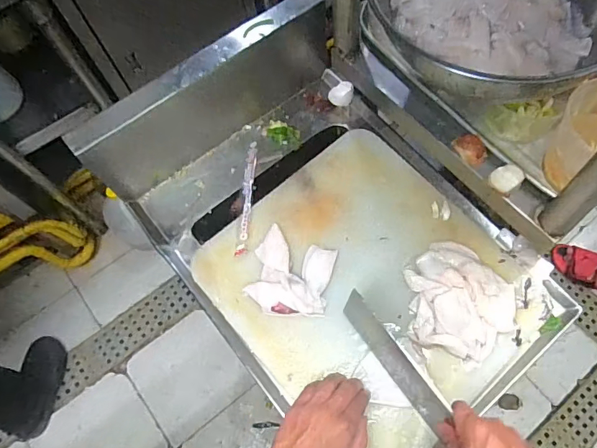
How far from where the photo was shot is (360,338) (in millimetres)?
572

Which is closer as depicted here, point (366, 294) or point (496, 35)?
point (496, 35)

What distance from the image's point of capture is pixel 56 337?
1.405 metres

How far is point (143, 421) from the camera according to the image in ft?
4.254

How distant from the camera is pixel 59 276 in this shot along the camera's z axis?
1.470 m

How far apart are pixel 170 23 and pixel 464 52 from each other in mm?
1034

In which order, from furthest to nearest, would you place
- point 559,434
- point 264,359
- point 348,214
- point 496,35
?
point 559,434
point 348,214
point 264,359
point 496,35

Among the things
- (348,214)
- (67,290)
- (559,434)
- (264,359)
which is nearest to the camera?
(264,359)

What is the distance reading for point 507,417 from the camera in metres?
1.190

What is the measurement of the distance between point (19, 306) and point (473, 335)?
1.359 meters

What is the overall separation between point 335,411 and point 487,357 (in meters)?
0.215

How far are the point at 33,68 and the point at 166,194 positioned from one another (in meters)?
0.754

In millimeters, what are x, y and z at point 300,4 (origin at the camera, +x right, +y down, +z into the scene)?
(6, -308, 633)

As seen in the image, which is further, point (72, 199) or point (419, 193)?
point (72, 199)

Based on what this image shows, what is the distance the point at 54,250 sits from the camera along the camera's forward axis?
1376 mm

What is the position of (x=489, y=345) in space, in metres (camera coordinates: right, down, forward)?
(0.246, 0.156, 0.548)

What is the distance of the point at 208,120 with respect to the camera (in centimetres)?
73.7

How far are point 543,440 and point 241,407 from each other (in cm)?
84.6

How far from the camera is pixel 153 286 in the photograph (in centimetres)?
144.2

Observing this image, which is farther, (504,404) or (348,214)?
(504,404)

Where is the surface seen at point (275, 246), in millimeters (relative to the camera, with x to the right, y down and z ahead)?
(-30, 32, 630)

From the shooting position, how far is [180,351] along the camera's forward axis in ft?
4.476

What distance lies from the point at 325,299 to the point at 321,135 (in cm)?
28.3
